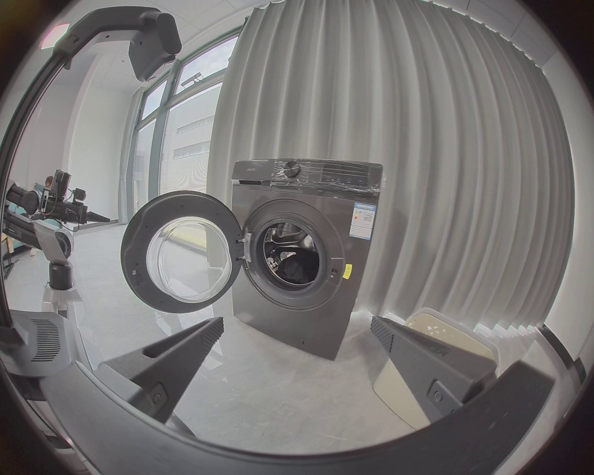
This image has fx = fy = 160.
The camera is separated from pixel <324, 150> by 91cm.
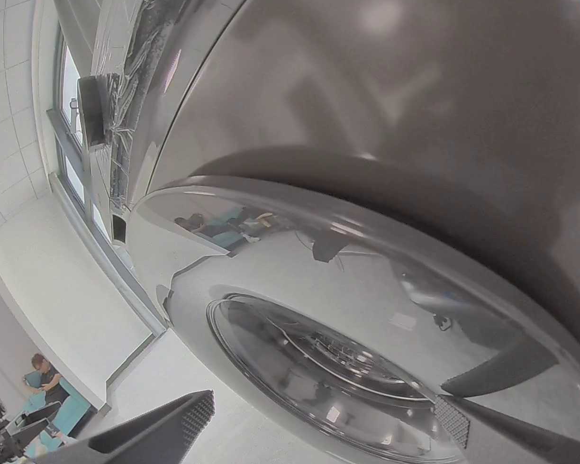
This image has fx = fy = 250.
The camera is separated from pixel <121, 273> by 219cm.
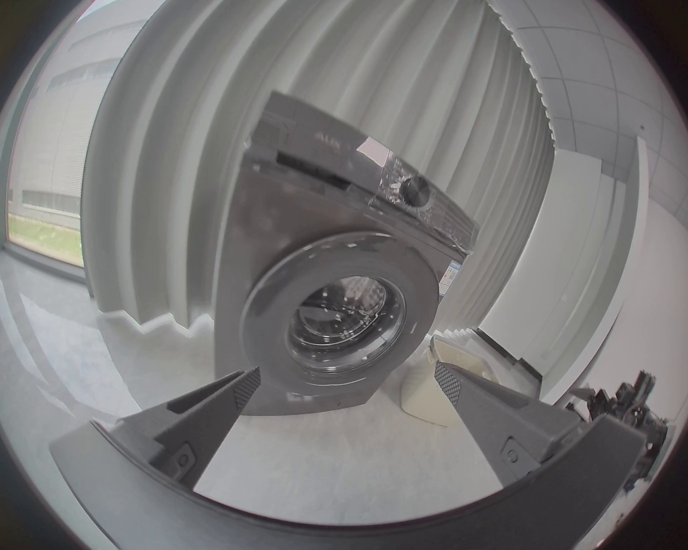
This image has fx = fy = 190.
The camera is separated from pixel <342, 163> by 26cm.
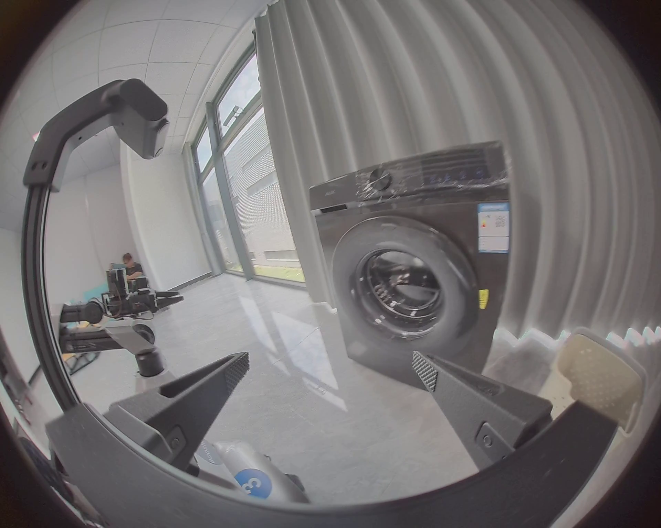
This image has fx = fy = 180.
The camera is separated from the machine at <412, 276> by 54cm.
